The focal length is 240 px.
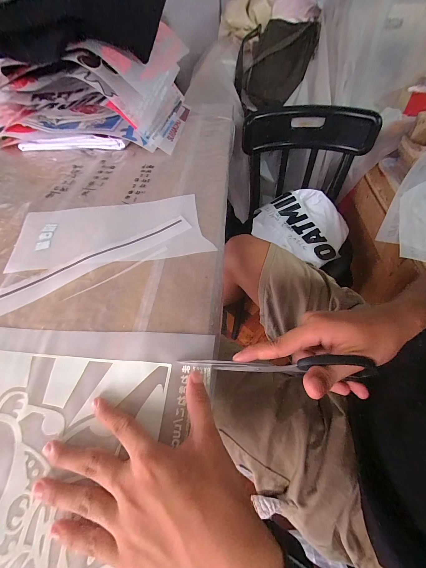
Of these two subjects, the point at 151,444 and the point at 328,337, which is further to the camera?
the point at 328,337

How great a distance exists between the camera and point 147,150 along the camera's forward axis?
0.496 metres

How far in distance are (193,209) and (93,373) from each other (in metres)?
0.278

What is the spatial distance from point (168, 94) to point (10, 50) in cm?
30.4

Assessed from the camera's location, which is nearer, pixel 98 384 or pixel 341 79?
pixel 98 384

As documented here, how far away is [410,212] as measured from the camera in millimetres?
684

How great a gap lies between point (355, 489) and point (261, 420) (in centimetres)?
13.6

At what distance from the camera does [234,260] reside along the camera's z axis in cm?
49.2

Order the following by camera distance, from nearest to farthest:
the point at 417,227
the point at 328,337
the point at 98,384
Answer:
1. the point at 328,337
2. the point at 98,384
3. the point at 417,227

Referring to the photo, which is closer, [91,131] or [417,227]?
[91,131]

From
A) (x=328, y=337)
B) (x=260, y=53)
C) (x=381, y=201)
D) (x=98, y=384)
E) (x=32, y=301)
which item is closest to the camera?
(x=328, y=337)

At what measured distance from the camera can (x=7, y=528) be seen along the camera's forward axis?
7.42 inches

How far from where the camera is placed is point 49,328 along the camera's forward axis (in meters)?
0.290

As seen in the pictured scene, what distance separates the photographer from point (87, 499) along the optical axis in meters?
0.186

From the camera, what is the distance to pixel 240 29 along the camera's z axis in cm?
90.9

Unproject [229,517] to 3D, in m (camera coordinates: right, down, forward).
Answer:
(0.011, 0.153, 0.159)

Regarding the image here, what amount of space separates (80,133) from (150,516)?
660mm

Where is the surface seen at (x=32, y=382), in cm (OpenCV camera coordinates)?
(-18.9, 10.3, 25.3)

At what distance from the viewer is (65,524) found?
18.5 centimetres

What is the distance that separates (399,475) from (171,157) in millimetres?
652

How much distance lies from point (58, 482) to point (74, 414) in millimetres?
52

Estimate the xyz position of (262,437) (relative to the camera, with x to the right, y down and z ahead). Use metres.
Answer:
(0.062, 0.194, 0.305)

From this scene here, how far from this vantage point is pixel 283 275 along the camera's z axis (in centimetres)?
44.8
